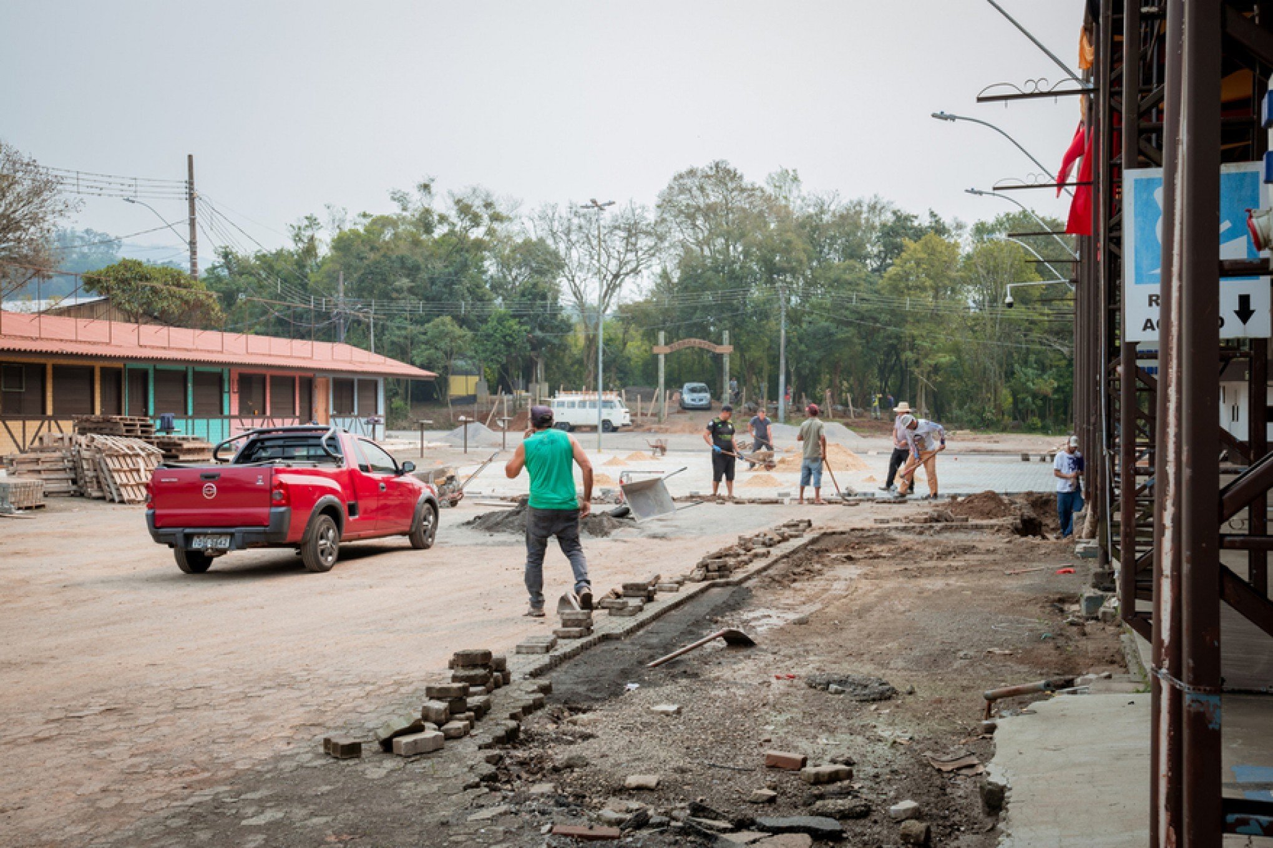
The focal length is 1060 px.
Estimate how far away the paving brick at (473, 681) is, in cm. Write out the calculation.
Edges: (451, 680), (491, 680)
True size ≈ 24.7 cm
Apparent size = 491 - 451 = 40 px
Depth = focal length × true size / apparent size = 1060 × 24.7 / 40 = 654.5 cm
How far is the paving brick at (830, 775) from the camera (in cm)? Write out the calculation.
Edges: (800, 777), (853, 770)
True size ≈ 25.9 cm
Apparent size = √((853 - 800)² + (777 - 770)²) = 53 px
Depth = focal length × true size / apparent size = 1060 × 25.9 / 53 = 518.0 cm
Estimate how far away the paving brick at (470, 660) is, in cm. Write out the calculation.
Edges: (450, 660), (492, 658)
True size ≈ 26.2 cm
Apparent size = √((492 - 450)² + (660 - 658)²) = 42 px
Depth = focal length × true size / apparent size = 1060 × 26.2 / 42 = 661.2 cm
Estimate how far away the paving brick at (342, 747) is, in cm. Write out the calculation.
Edges: (322, 747), (361, 747)
True size ≈ 19.9 cm
Apparent size = 361 - 322 = 39 px
Depth = focal length × true size / apparent size = 1060 × 19.9 / 39 = 540.9 cm
